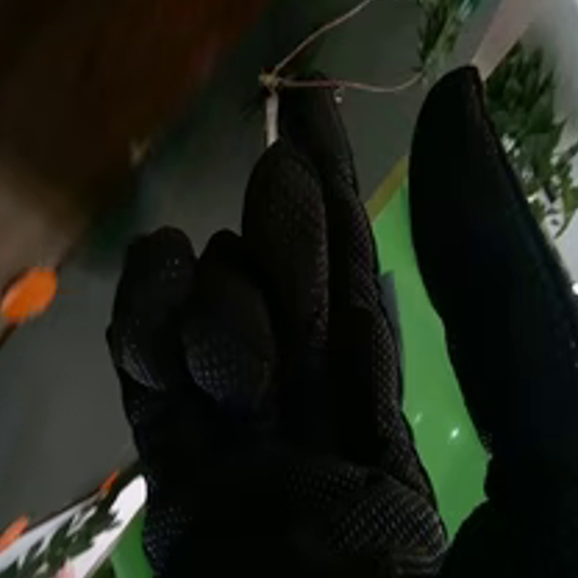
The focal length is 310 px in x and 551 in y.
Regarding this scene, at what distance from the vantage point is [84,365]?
0.13 meters

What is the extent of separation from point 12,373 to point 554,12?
3.27 meters

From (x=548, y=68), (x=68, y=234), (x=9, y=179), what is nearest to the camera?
(x=9, y=179)

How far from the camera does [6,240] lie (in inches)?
2.98

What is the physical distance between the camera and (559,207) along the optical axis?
2.74 metres

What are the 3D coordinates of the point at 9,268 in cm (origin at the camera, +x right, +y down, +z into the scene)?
(-7.3, -0.3, 8.0)

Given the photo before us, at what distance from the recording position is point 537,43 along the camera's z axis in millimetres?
2481

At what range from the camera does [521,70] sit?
259.1 cm

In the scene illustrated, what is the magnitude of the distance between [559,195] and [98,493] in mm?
3544

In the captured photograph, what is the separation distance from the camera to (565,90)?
2.42 metres

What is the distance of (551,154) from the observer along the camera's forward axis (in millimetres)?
2642

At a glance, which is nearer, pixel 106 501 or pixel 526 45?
pixel 106 501

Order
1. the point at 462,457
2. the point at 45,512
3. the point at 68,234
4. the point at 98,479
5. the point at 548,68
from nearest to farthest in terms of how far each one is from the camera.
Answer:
1. the point at 68,234
2. the point at 45,512
3. the point at 98,479
4. the point at 462,457
5. the point at 548,68

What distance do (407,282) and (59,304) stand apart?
1348 mm

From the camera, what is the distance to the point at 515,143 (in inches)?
112.26

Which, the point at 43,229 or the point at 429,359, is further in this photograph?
the point at 429,359

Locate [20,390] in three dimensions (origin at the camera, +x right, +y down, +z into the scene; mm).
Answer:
(-96, 21, 111)

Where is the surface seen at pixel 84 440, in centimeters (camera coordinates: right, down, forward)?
(-11.5, 4.8, 17.5)

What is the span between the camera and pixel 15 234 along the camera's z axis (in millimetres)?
76

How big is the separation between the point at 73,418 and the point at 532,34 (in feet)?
10.91

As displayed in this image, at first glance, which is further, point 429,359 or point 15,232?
point 429,359

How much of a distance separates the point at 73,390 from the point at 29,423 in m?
0.02

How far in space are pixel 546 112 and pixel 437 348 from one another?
217.9 centimetres
